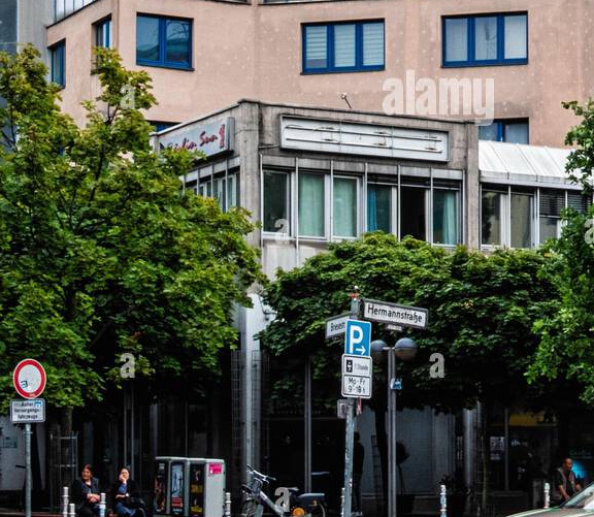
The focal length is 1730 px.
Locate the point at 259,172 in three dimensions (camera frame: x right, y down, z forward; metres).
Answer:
(-0.88, -2.01, 40.85)

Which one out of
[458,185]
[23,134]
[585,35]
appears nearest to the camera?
[23,134]

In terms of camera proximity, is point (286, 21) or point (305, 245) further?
point (286, 21)

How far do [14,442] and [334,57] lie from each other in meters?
15.8

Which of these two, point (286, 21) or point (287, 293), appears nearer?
point (287, 293)

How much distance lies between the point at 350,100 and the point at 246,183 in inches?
607

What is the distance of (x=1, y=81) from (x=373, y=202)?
524 inches

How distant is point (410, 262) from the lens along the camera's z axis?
1474 inches

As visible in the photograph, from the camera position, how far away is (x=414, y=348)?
89.2 ft

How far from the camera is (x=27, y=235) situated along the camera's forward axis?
30.6 m

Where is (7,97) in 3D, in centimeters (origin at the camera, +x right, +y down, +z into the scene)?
(-526, -294, 3191)

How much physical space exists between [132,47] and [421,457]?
56.3ft

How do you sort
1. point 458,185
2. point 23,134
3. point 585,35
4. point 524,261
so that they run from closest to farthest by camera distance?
point 23,134 < point 524,261 < point 458,185 < point 585,35

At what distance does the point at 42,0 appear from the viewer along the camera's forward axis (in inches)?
2347

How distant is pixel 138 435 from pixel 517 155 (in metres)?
12.4

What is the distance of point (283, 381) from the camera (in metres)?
38.5

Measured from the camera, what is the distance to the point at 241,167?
4072 centimetres

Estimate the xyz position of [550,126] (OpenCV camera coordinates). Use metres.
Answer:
(7.87, -4.09, 53.35)

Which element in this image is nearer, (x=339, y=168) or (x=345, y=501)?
(x=345, y=501)

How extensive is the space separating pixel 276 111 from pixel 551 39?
1575cm

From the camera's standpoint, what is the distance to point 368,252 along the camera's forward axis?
38132mm

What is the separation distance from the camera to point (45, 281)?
3030 centimetres

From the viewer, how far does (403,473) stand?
140ft
